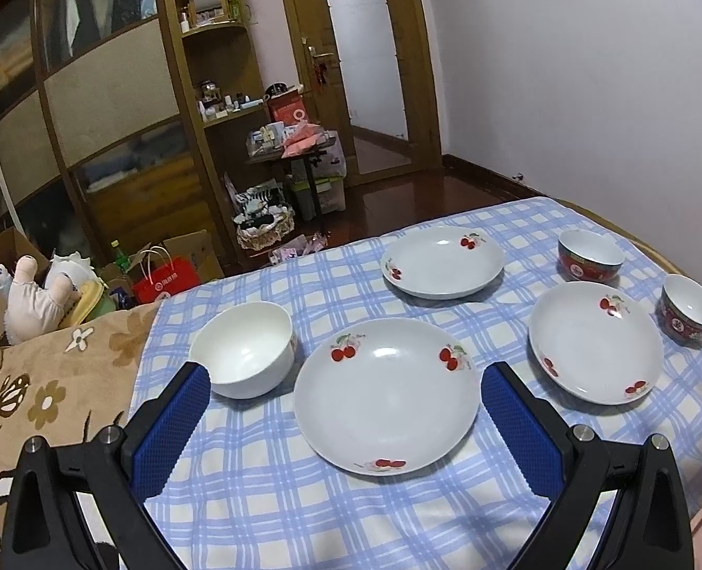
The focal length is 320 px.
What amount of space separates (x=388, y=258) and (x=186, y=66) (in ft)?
3.965

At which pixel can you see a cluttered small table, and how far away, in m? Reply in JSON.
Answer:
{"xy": [294, 152], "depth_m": 1.151}

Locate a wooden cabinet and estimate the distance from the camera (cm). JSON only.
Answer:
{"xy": [106, 105], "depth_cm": 91.7}

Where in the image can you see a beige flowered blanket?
(39,402)

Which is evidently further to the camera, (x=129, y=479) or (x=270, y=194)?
(x=270, y=194)

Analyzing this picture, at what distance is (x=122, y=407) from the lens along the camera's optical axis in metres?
0.346

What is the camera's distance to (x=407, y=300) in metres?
0.440

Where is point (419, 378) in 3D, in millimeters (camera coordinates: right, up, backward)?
(75, -102, -334)

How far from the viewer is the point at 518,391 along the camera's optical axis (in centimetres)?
8.5

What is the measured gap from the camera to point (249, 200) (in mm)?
1437

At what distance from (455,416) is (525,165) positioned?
165.9cm

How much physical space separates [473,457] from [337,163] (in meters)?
1.579

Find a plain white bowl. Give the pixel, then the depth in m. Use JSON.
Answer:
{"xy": [243, 347], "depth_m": 0.406}

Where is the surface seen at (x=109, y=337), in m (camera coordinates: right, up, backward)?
(-0.460, -0.106, -0.481)

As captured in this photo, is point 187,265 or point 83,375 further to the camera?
point 187,265

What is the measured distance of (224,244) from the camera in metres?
1.456

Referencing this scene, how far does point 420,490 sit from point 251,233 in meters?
1.262

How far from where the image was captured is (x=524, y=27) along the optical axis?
997mm

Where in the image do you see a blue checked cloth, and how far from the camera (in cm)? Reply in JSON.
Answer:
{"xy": [268, 516], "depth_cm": 23.0}

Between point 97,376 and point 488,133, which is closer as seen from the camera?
point 97,376

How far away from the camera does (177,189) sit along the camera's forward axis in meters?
1.275

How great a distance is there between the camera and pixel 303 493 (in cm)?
24.8
